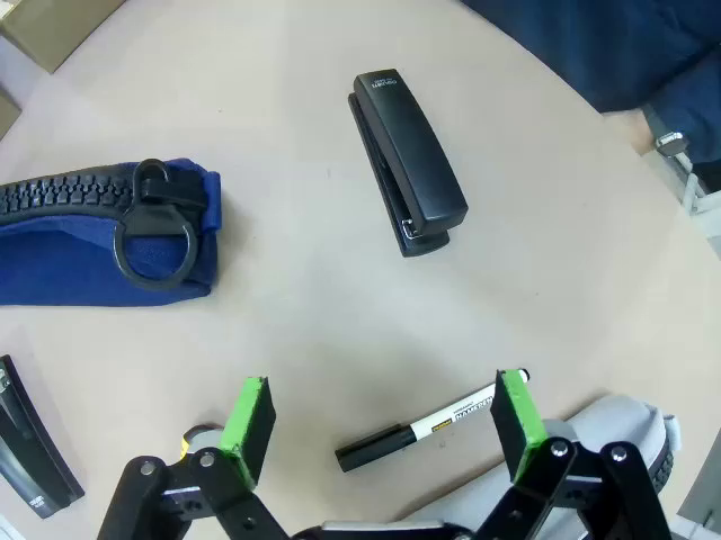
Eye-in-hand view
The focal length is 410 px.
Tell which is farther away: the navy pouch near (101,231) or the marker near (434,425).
the marker

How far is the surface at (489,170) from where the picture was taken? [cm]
27.6 centimeters

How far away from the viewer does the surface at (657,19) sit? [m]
0.218 meters

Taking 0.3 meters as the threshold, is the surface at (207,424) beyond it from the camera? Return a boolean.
false

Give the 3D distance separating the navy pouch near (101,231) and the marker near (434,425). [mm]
219 millimeters

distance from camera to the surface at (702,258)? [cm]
29.9 centimeters

